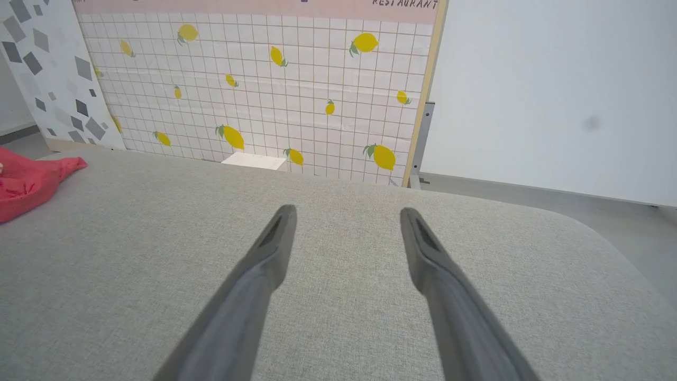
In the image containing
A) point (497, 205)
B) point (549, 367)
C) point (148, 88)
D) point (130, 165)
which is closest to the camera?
point (549, 367)

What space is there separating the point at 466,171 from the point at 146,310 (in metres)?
1.14

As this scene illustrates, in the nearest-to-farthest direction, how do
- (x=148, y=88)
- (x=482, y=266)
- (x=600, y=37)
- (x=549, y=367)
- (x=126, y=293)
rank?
(x=549, y=367)
(x=126, y=293)
(x=482, y=266)
(x=600, y=37)
(x=148, y=88)

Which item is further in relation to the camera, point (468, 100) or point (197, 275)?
point (468, 100)

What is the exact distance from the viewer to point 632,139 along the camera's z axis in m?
0.90

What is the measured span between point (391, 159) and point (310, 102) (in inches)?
13.50

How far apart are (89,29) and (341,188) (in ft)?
3.90

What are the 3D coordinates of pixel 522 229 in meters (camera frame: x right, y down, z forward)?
(0.260, 0.058, 0.364)

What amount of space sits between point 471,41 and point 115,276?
1.07 meters

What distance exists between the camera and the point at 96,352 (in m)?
0.20

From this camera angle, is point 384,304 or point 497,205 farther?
point 497,205

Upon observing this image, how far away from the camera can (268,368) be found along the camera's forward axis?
0.19m

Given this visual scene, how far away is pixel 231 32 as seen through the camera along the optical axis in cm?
81.9

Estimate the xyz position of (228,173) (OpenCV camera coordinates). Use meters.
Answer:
(-0.193, -0.027, 0.454)

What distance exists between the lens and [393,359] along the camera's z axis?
203 mm

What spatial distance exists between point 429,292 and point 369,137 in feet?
2.81

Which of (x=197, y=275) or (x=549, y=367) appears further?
(x=197, y=275)

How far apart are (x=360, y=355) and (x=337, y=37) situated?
31.98 inches

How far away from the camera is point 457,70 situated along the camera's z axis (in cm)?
91.3

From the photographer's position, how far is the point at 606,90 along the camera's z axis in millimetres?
845

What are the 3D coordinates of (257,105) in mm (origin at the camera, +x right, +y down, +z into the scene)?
(-292, -298, 930)

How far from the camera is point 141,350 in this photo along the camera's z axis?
0.20 metres

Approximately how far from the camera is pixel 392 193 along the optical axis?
42.8cm
